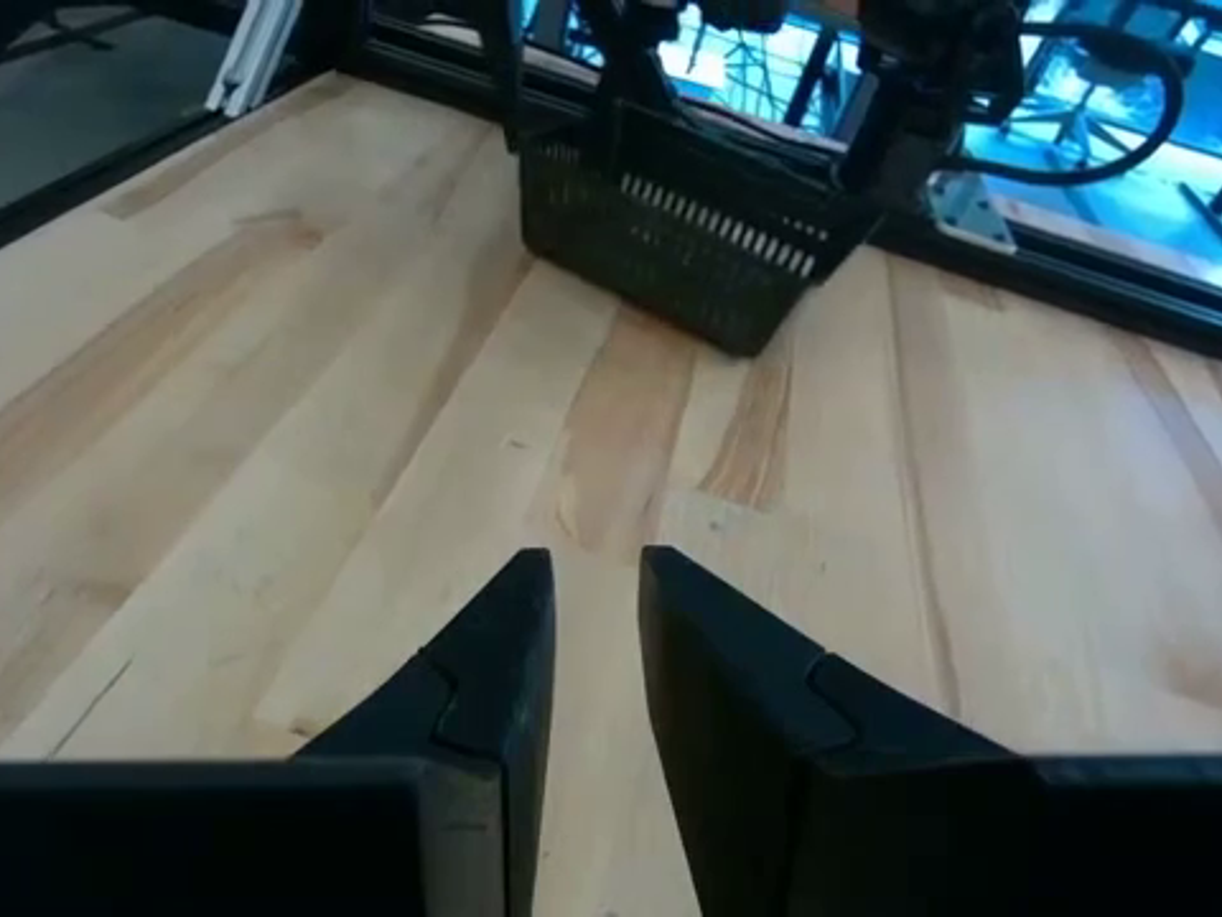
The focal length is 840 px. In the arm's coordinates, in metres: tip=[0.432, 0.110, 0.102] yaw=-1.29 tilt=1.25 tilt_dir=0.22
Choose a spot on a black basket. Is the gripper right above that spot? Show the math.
Black basket: at (701, 227)
Going straight down, the gripper lands: below the picture
Offset right in the picture ≈ 0.073 m
Offset up in the picture ≈ 0.274 m
Picture right, in the arm's axes = (cos(yaw), sin(yaw)) = (cos(-1.29), sin(-1.29)) = (0.277, -0.961)
Picture up, in the arm's axes = (-sin(yaw), cos(yaw)) = (0.961, 0.277)
Move = offset right × picture right + offset up × picture up = 0.073 × (0.277, -0.961) + 0.274 × (0.961, 0.277) = (0.284, 0.006) m
New position = tip + move = (0.432, 0.110) + (0.284, 0.006) = (0.716, 0.116) m
Distance to move = √(0.284² + 0.006²) = 0.284 m
Lined up (within 0.02 m)? 0.284 ≥ 0.02, so no
